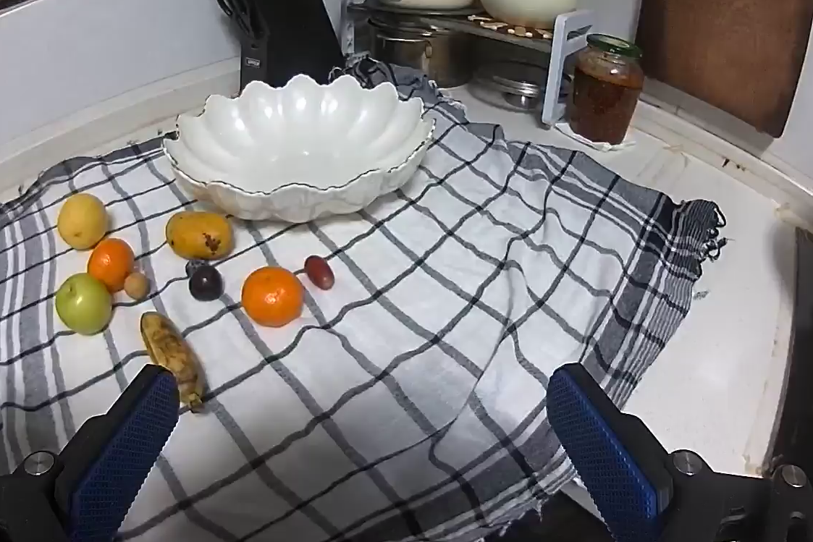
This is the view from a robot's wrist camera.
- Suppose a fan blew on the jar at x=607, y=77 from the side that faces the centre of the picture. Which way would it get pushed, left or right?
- Right
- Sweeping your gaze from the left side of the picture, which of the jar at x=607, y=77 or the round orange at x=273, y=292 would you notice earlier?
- The round orange
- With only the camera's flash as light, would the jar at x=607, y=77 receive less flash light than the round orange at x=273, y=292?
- Yes
